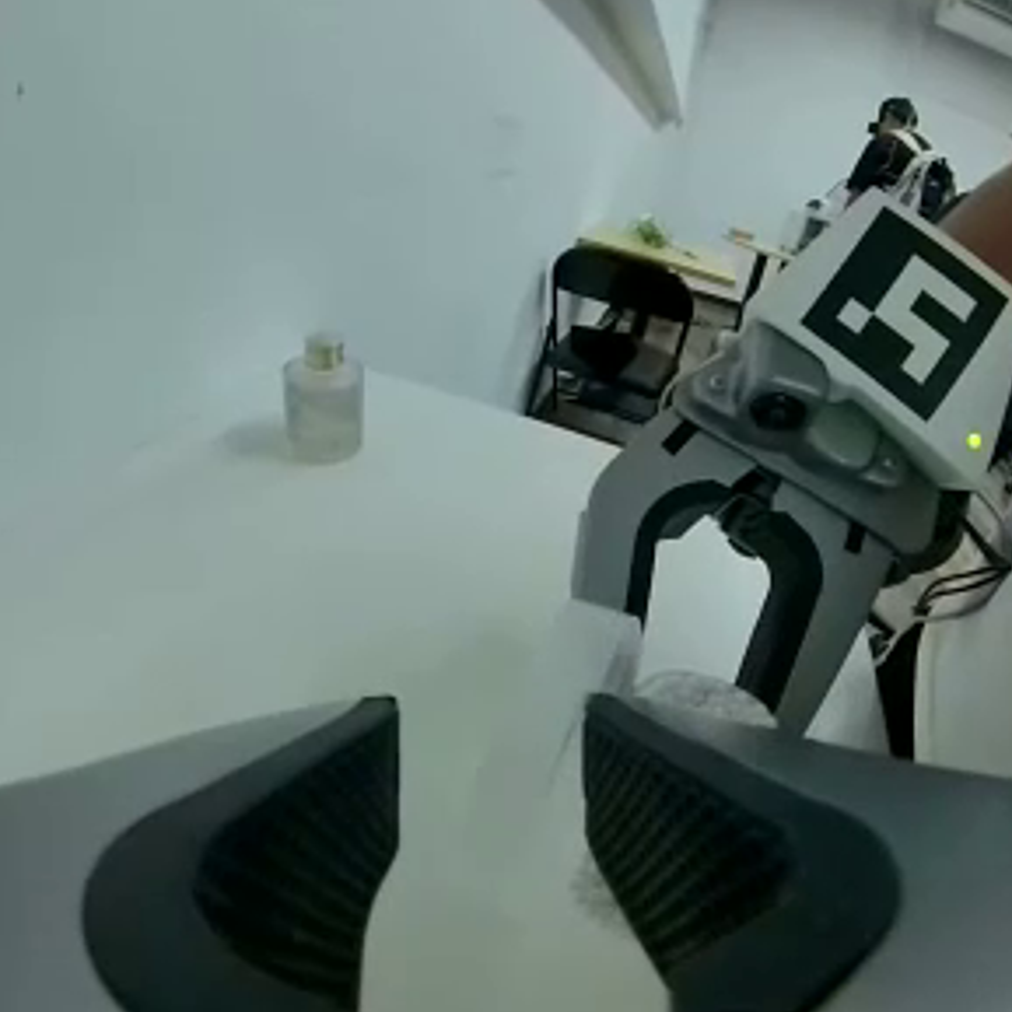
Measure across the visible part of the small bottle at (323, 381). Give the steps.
Physical size ≈ 10.3 cm
Endpoints: (323, 334), (323, 460)
Size in the image = 460 - 334 = 126 px
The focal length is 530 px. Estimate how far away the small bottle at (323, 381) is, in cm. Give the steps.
Depth = focal length * physical size / size in the image = 530 * 10.3 / 126 = 43.3 cm
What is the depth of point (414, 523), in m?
0.387
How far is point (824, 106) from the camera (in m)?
2.979
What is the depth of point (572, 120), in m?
1.342
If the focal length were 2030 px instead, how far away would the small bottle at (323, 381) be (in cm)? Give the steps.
Depth = focal length * physical size / size in the image = 2030 * 10.3 / 126 = 165.9 cm
